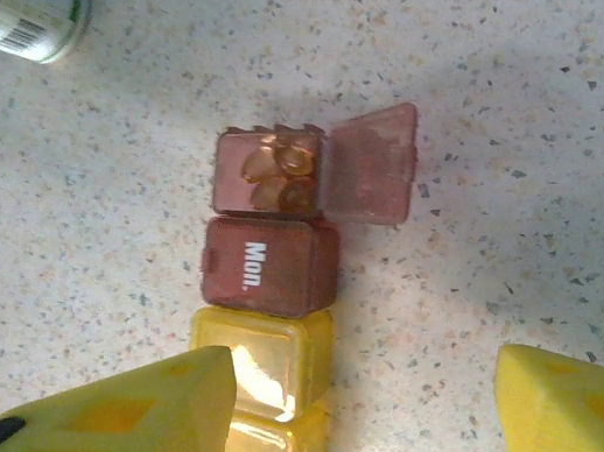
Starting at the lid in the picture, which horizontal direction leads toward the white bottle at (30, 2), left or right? left
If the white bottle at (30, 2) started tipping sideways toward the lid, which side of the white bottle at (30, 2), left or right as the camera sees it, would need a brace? right
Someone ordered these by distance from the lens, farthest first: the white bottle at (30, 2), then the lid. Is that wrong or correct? correct
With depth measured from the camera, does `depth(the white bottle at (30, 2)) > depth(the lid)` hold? yes
